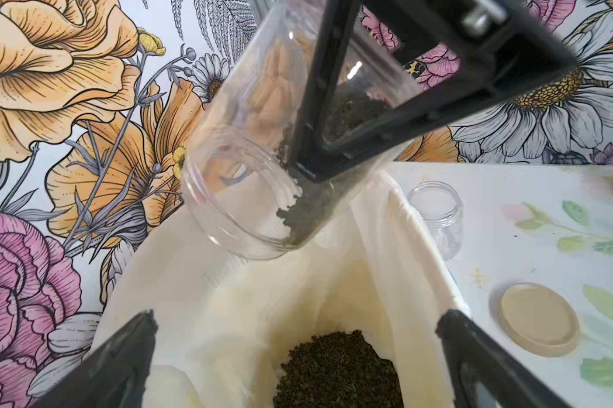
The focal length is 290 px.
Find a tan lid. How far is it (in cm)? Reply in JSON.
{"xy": [539, 320], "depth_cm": 37.5}
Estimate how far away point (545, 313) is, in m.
0.378
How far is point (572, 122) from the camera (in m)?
0.564
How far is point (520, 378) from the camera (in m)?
0.066
